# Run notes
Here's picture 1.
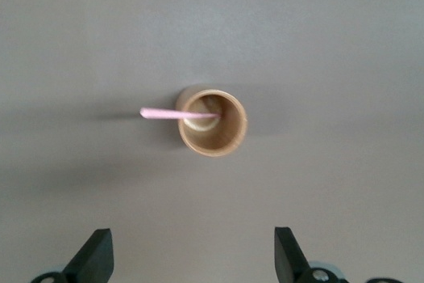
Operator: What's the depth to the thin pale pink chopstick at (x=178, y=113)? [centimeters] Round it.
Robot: 36 cm.
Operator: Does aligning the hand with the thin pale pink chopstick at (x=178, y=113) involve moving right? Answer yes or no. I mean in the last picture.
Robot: No.
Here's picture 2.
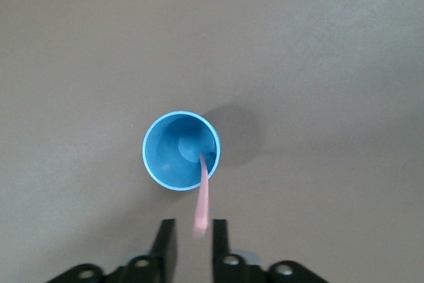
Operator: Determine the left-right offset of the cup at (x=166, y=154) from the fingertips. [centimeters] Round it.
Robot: Left: 4 cm.
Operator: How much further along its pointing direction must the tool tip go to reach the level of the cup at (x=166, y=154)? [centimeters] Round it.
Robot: 21 cm.
